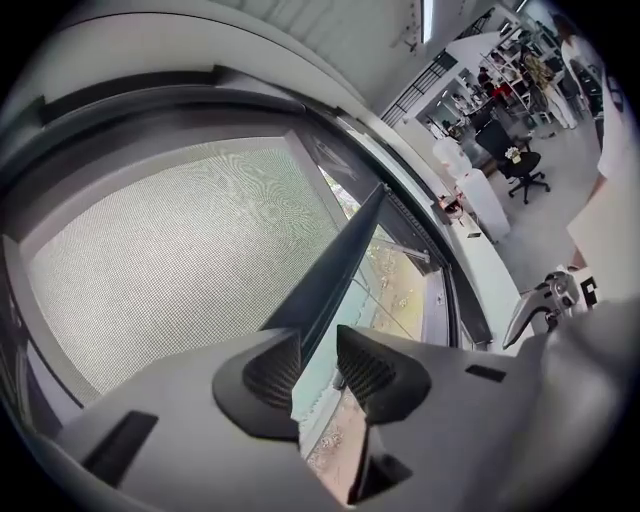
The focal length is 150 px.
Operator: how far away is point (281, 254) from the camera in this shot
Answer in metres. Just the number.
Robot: 0.381
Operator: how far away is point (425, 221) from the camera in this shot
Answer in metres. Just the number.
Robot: 0.447
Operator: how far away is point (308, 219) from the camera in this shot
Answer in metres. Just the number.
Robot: 0.483
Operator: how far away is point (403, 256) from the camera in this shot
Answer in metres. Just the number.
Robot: 0.557
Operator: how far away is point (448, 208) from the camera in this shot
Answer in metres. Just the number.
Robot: 1.689
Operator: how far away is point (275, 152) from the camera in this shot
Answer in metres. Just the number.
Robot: 0.437
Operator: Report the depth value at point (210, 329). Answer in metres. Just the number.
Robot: 0.227
